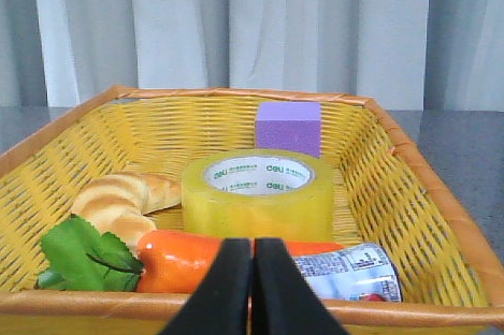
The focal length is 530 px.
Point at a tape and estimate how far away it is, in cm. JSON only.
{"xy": [239, 203], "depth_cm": 33.2}
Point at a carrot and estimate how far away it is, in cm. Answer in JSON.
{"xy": [176, 257], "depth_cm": 27.3}
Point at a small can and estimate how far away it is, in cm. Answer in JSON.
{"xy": [358, 273], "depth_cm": 26.3}
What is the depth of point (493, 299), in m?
0.216
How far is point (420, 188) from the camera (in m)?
0.343
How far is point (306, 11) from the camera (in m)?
0.668
